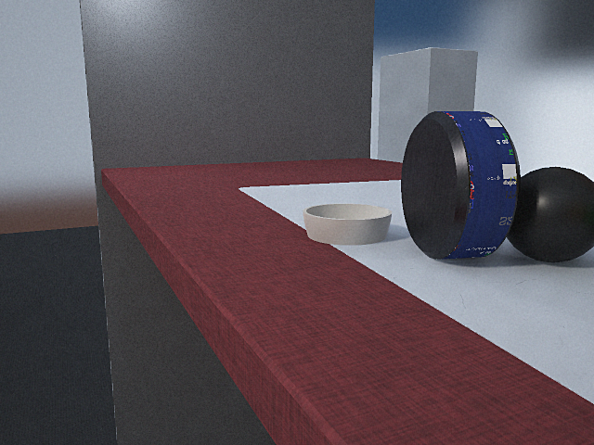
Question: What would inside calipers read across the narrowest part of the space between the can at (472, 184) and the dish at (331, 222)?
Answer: 11 mm

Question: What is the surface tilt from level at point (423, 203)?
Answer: 90 degrees

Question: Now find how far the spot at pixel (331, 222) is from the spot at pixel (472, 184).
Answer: 100 mm

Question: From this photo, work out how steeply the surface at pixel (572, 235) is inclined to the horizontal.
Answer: 77 degrees

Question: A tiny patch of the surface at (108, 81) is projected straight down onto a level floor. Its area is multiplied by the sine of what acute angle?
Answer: 0 degrees

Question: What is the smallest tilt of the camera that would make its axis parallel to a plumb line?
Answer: 78 degrees

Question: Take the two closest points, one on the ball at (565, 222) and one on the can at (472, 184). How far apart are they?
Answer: 7 mm

